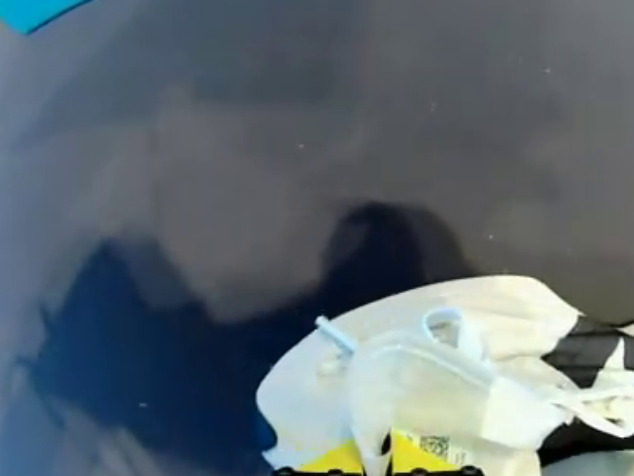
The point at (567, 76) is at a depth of 16.6 cm.
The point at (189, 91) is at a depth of 19.4 cm.
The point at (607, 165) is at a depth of 15.8 cm.
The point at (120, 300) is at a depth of 18.8 cm.
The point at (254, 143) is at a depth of 18.5 cm.
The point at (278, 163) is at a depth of 18.2 cm.
